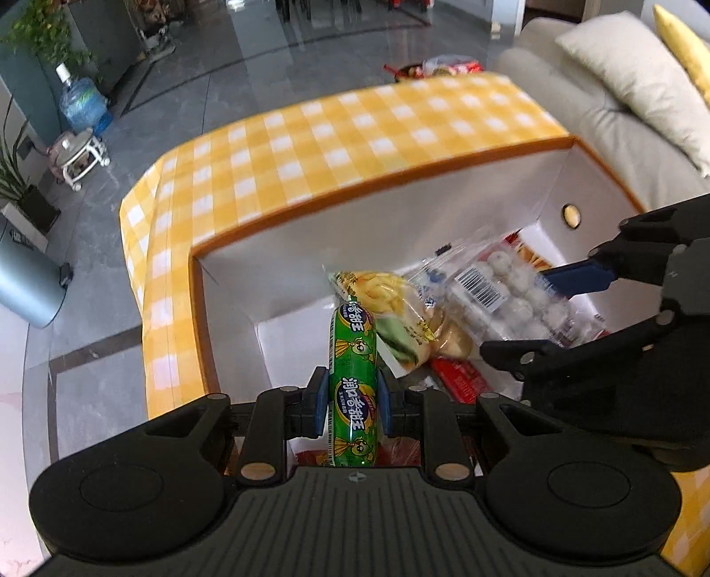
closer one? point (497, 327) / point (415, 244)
point (497, 327)
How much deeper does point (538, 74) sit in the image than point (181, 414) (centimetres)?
44.3
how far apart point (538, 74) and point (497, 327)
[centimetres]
69.9
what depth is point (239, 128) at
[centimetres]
41.5
